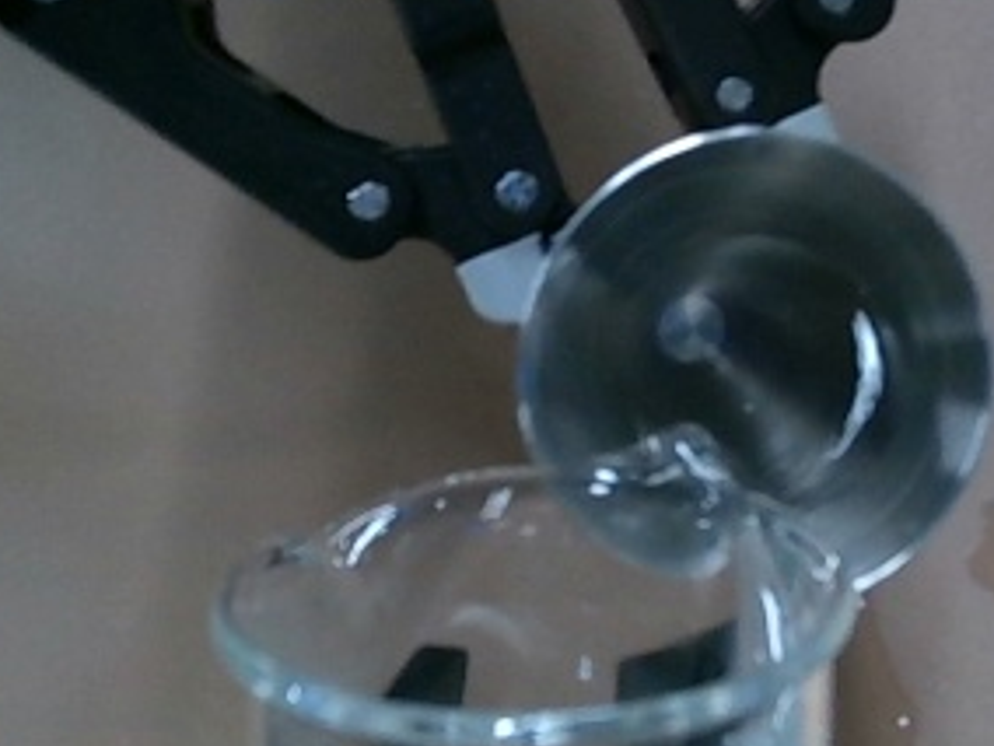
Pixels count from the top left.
Input: check: width of the metal jigger < 2 centimetres?
Output: No
Input: How far from the camera would you say the metal jigger is? In cm, please. Roughly is fine. Leave out the unit.
Output: 16
